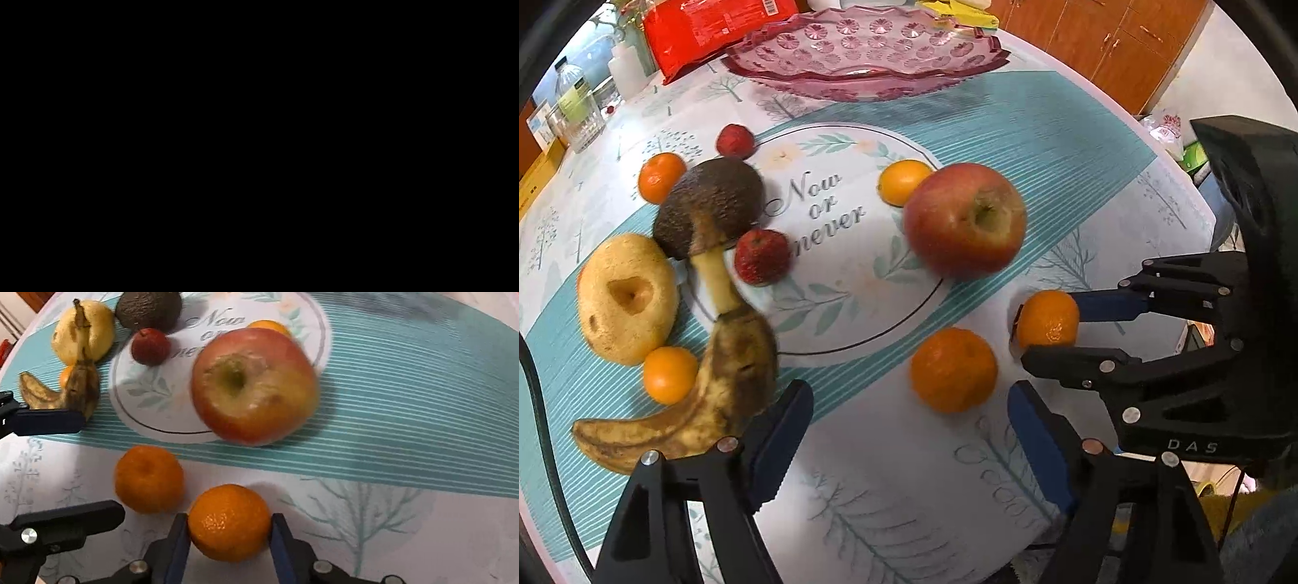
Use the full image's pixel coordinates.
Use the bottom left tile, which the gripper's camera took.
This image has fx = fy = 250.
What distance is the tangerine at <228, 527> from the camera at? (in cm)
10.2 centimeters
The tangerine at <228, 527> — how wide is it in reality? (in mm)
38 millimeters
